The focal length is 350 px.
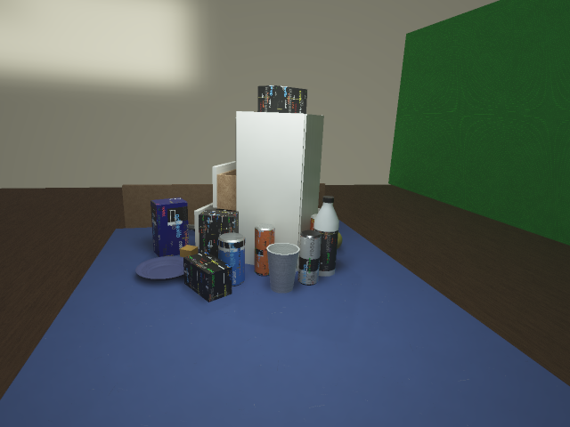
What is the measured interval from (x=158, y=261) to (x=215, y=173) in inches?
11.46

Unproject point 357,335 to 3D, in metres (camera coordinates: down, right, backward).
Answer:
(0.242, 0.143, -0.685)

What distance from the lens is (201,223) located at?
90.0 centimetres

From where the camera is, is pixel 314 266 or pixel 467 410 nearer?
pixel 467 410

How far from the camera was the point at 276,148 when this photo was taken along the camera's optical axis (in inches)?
34.98

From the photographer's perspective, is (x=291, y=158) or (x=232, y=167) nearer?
(x=291, y=158)

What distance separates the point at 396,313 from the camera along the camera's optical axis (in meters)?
0.77

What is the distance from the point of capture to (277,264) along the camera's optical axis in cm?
81.2

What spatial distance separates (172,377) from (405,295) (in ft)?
1.85

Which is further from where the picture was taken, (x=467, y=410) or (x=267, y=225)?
(x=267, y=225)

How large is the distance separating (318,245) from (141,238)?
64.1cm

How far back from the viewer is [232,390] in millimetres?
535

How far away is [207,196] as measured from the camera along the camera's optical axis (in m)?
1.53

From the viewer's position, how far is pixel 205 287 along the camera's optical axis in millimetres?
785

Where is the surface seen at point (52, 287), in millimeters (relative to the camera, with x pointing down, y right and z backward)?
(469, -1470, -2187)

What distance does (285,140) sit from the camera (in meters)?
0.88

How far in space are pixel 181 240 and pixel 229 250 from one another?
0.27m
